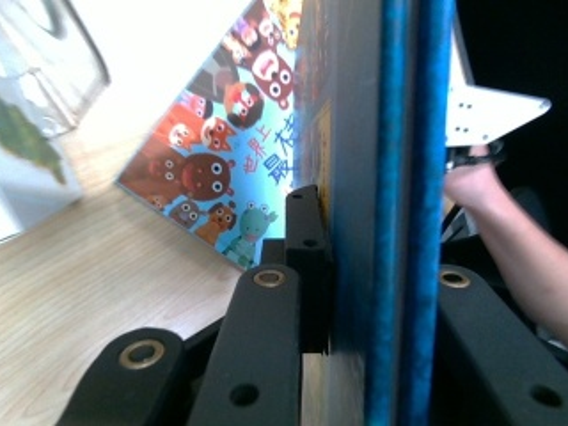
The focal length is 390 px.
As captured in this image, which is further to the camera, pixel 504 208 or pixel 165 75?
pixel 504 208

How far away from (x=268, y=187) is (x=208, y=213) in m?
0.066

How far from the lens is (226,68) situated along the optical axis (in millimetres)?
344

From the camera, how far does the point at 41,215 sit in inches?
8.09

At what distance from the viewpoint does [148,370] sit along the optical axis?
56 millimetres

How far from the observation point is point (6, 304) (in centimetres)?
28.1

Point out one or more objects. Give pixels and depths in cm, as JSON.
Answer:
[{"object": "blue book", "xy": [409, 178], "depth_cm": 5.3}]

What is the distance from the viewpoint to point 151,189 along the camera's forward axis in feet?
1.028

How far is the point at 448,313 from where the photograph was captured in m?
0.065

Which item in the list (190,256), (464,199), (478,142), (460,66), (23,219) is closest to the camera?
(23,219)

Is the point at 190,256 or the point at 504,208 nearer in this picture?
the point at 190,256

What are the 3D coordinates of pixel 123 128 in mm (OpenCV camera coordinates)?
(-132, -69, 319)

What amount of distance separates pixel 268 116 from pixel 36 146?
0.645ft

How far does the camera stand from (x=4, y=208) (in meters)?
0.174

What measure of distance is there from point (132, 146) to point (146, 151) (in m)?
0.022

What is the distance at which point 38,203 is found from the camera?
207 mm

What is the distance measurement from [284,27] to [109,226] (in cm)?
24.7

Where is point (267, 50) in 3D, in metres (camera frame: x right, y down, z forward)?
(-0.016, -0.155, 0.366)
